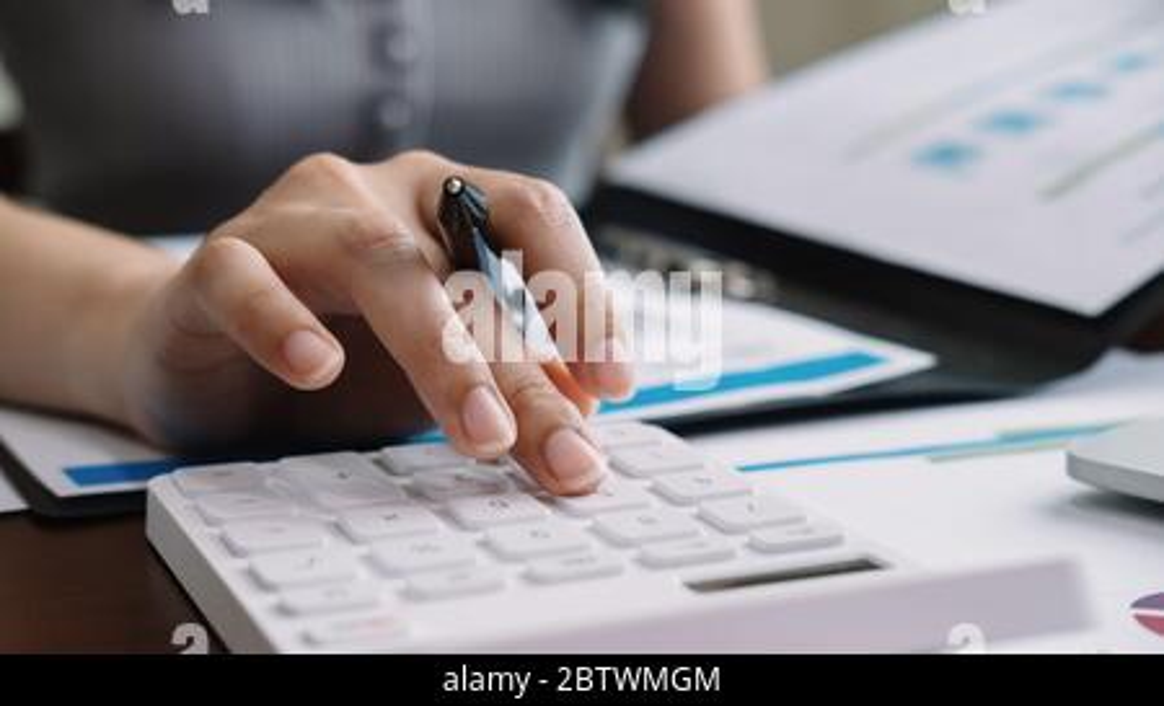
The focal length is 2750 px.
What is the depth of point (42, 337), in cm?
72.6
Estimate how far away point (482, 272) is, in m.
0.635
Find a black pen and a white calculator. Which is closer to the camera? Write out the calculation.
Black pen: pixel (500, 278), depth ≈ 63.4 cm
White calculator: pixel (560, 565), depth ≈ 52.9 cm
Depths: 52.9 < 63.4
Closer to the camera: white calculator
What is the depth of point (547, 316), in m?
0.641
